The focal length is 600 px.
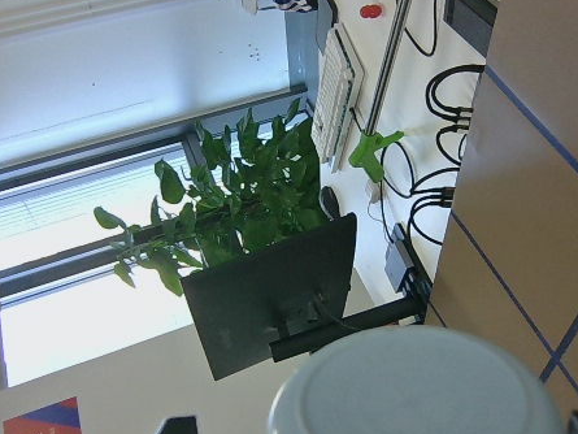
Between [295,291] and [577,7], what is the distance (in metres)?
0.786

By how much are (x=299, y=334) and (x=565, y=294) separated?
0.673 metres

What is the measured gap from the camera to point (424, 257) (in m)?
1.146

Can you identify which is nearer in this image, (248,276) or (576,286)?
(576,286)

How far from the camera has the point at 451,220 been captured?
2.705 ft

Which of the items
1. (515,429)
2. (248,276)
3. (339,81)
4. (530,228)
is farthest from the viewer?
(339,81)

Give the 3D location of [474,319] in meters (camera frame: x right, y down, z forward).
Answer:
(0.267, 0.147, 0.854)

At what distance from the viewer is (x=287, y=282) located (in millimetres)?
1123

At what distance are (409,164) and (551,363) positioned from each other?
49.3 cm

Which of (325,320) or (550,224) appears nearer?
(550,224)

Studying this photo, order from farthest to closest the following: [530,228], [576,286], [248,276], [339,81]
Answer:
[339,81] > [248,276] > [530,228] > [576,286]

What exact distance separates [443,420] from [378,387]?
1.5 centimetres

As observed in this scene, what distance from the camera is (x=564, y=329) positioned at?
2.100ft

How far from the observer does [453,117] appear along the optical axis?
0.786m

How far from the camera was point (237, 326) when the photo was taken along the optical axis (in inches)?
46.27

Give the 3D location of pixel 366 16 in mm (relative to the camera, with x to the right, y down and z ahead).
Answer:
(132, -339, 1011)

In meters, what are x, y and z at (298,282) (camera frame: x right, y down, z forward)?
(0.017, 0.123, 1.138)

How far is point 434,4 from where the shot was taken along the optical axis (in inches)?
32.62

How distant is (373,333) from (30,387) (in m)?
2.878

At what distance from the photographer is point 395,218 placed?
1.246m

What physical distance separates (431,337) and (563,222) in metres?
0.509

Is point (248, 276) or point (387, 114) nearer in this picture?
point (248, 276)

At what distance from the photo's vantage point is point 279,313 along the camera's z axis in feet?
3.930
